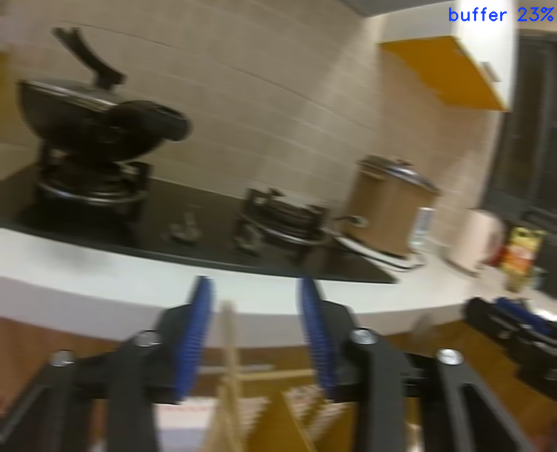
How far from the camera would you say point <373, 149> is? About 105.7 cm
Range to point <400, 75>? About 99.4 cm
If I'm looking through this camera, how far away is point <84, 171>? About 39.9 cm
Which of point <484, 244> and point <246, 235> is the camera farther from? Point <484, 244>
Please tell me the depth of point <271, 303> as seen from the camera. About 32.5 cm
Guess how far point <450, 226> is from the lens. About 113.6 cm
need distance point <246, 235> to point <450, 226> About 106.0 cm
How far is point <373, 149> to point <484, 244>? About 56.5 cm
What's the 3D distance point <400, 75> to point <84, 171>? About 113.5 cm
